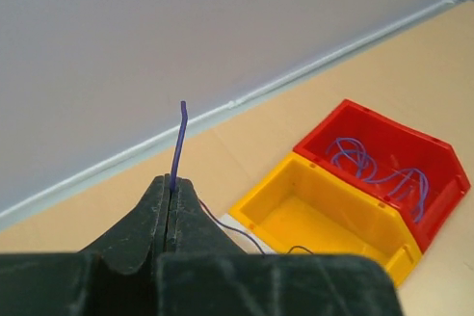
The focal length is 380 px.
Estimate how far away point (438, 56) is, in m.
0.657
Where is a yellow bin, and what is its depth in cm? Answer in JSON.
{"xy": [300, 205], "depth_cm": 51.1}
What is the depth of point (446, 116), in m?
0.568
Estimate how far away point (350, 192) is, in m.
0.428
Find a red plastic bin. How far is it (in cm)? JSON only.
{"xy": [394, 144], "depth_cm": 49.5}
